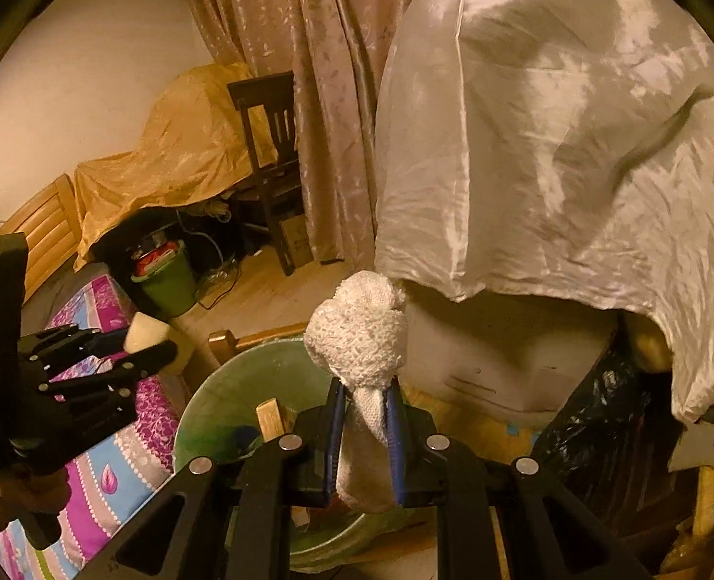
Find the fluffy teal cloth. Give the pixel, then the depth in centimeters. I can't find the fluffy teal cloth in this picture.
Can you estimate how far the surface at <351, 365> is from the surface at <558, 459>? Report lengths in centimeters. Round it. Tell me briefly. Roughly 58 cm in a straight line.
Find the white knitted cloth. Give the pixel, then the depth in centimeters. <359, 338>, 11 cm
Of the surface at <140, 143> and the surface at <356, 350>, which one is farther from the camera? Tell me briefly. The surface at <140, 143> is more distant.
